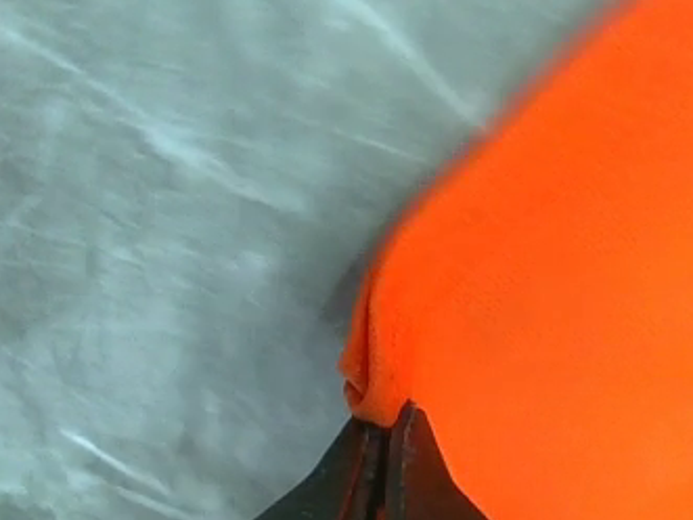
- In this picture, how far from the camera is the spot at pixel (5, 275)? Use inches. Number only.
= 5.8
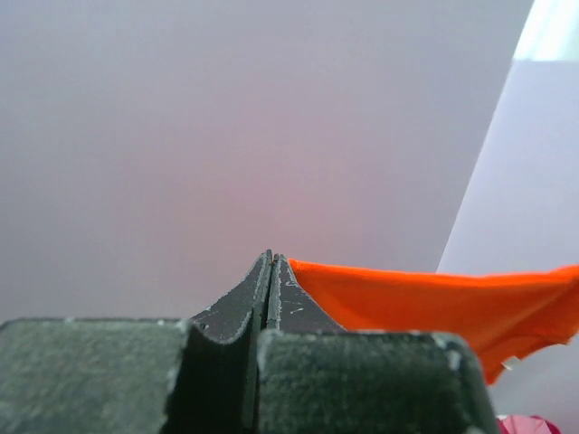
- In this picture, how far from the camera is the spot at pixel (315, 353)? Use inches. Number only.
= 1.3
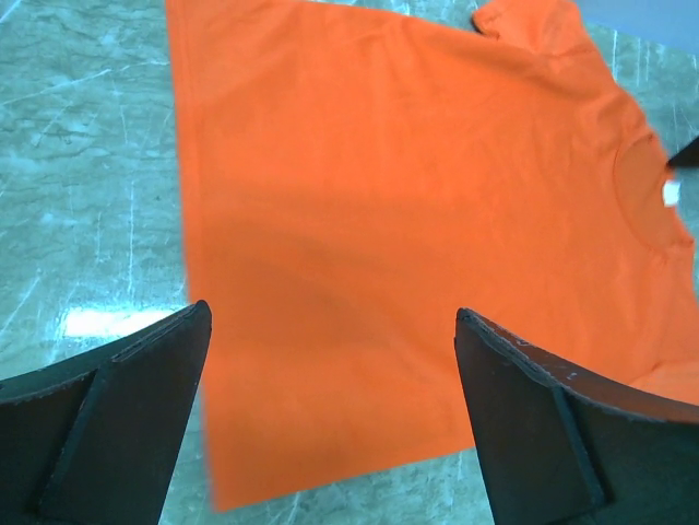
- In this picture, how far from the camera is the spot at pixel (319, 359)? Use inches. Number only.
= 13.8
